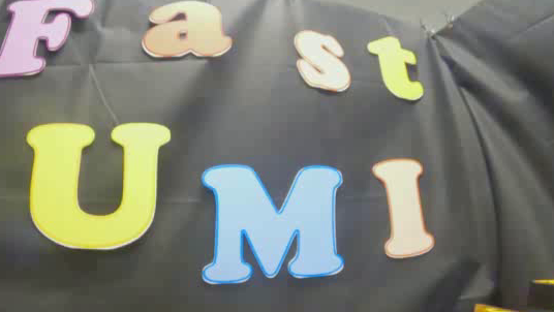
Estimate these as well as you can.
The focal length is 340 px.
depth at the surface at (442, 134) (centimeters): 105.3
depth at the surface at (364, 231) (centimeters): 82.0
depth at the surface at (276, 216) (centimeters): 75.7
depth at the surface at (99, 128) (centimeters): 69.0
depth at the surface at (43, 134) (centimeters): 62.2
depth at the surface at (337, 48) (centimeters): 102.3
